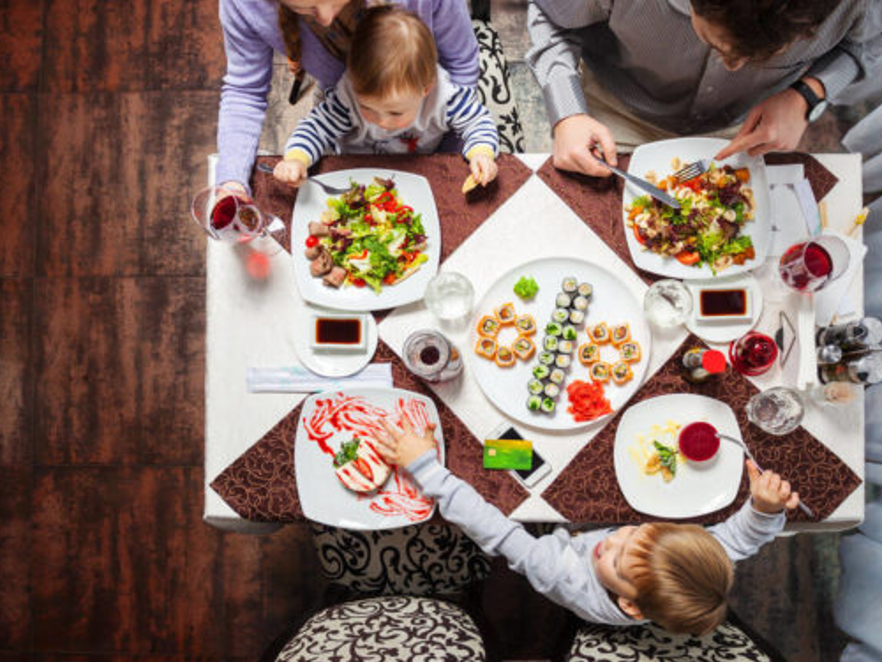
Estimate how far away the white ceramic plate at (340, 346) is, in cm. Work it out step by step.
Edge pixels: (292, 342), (378, 342)
Real size: about 19.3 cm
Size in the image = 378 - 292 = 86 px
Focal length: about 680 px
Depth = focal length * real size / size in the image = 680 * 19.3 / 86 = 152.6 cm
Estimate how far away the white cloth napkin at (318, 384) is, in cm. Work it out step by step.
Edge pixels: (245, 382), (393, 376)
Real size: about 33.2 cm
Size in the image = sqrt((393 - 245)^2 + (382 - 376)^2) = 148 px
Depth = focal length * real size / size in the image = 680 * 33.2 / 148 = 152.5 cm
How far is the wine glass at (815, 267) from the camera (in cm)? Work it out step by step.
Edge pixels: (779, 263), (851, 263)
Real size: about 15.4 cm
Size in the image = 851 - 779 = 72 px
Depth = focal length * real size / size in the image = 680 * 15.4 / 72 = 145.4 cm
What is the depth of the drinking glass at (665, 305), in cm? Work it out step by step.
Edge pixels: (667, 279), (667, 330)
Real size: about 11.2 cm
Size in the image = 330 - 279 = 51 px
Depth = focal length * real size / size in the image = 680 * 11.2 / 51 = 149.3 cm
